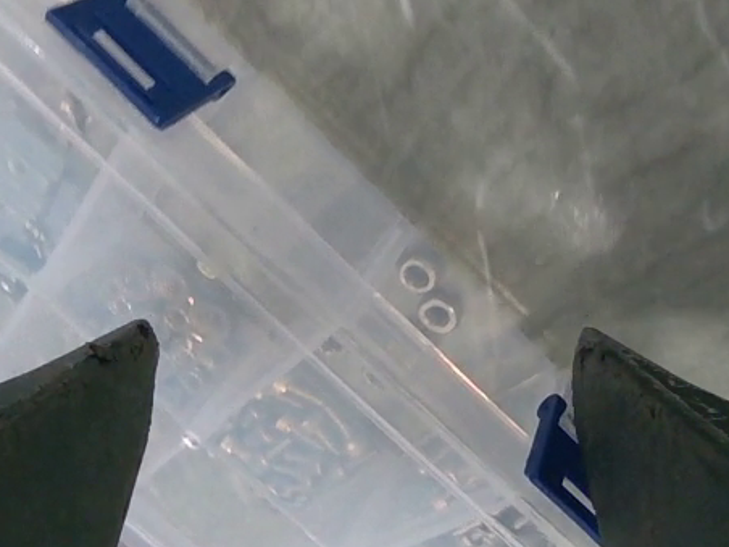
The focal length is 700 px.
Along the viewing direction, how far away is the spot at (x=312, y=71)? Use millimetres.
It's about 153 mm away.
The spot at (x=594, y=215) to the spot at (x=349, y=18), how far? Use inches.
Looks like 2.6 in.
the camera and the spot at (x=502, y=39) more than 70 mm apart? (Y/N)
Y
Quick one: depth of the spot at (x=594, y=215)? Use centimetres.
About 14.4 cm.
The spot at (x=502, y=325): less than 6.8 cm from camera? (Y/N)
N
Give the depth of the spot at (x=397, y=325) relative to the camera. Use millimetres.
180 mm, roughly.
